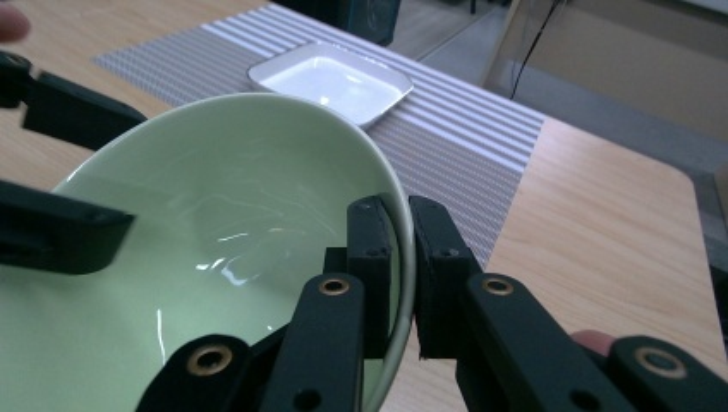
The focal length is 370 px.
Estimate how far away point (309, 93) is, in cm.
41.6
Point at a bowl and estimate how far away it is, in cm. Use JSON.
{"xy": [239, 174], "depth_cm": 13.4}
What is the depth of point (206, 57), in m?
0.44
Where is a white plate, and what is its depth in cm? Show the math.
Location: (320, 72)
Endpoints: (273, 58), (394, 104)
Apparent span = sqrt((394 - 273)**2 + (104 - 58)**2) = 129 px
Physical span ~ 14.8 cm
Distance from the camera = focal length * physical span / apparent span = 370 * 14.8 / 129 = 42.4 cm
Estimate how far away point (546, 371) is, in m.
0.05
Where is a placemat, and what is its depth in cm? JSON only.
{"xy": [455, 134], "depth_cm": 41.2}
